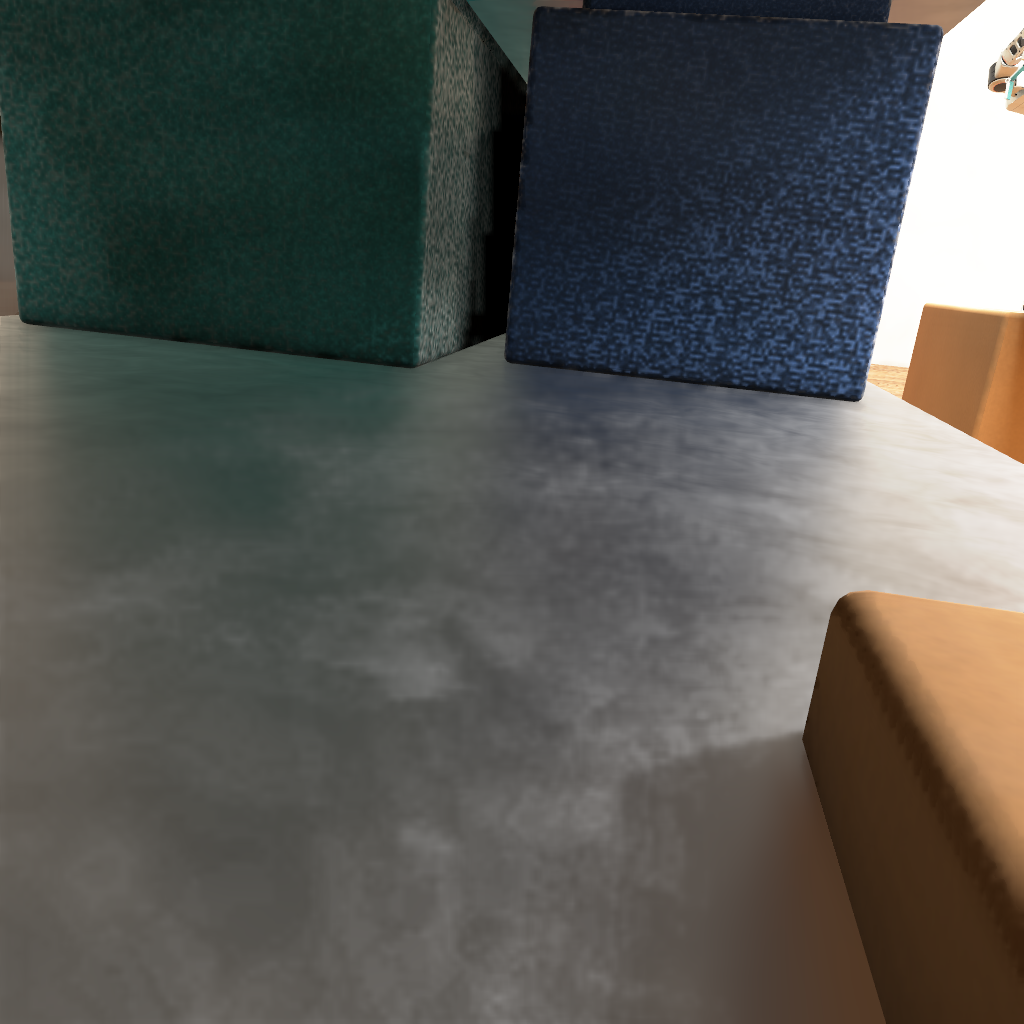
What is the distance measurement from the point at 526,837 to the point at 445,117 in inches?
34.18

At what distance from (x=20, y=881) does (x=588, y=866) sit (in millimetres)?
120

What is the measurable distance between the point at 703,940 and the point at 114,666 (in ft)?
0.61

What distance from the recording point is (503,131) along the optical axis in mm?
1183

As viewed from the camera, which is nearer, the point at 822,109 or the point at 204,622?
the point at 204,622

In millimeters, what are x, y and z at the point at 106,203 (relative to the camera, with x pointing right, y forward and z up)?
(-465, 922, 353)

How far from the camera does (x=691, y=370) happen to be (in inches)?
39.52

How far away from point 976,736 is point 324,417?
538 mm

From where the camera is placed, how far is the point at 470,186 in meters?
1.04

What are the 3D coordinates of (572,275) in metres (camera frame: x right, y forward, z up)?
(0.075, 0.997, 0.293)

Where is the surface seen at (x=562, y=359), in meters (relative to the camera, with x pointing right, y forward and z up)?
(0.065, 1.028, 0.195)

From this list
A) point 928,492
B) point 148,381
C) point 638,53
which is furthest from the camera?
point 638,53

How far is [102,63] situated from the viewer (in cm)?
87.8

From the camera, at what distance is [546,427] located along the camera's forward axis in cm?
66.6

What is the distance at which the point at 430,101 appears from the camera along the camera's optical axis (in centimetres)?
83.4

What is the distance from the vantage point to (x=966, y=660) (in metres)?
0.19

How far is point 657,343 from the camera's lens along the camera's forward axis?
1.00 m

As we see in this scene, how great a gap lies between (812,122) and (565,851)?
942mm

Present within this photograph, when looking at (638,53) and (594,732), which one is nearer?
(594,732)

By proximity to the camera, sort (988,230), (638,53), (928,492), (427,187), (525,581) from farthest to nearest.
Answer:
1. (988,230)
2. (638,53)
3. (427,187)
4. (928,492)
5. (525,581)

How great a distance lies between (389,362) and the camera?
91.7 cm

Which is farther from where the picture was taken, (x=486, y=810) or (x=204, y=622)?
(x=204, y=622)

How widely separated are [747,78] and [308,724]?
92.7cm
